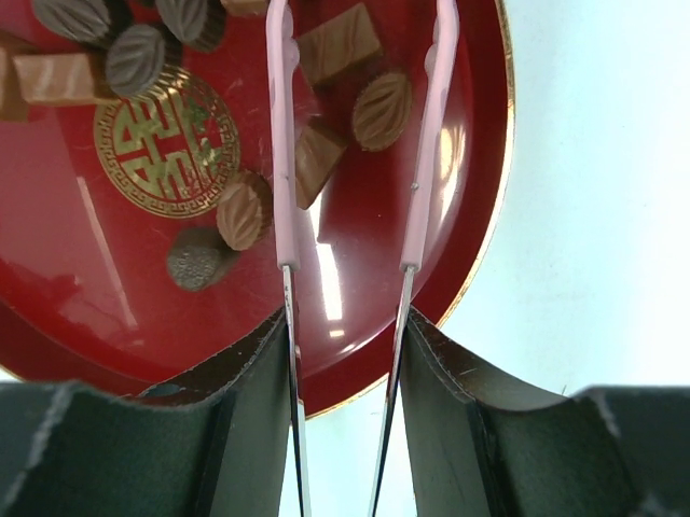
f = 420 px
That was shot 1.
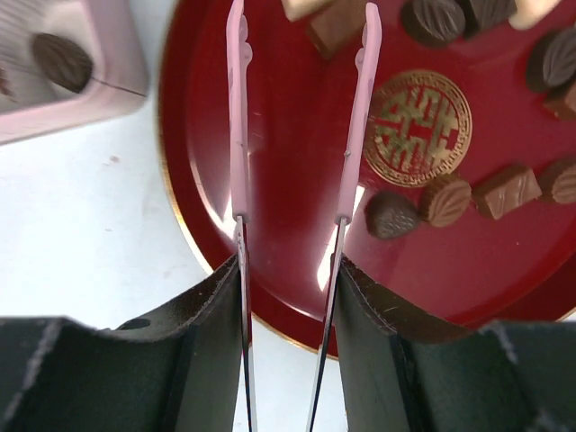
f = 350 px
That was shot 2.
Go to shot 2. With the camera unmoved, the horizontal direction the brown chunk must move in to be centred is left.
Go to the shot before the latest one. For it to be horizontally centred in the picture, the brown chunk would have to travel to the right.
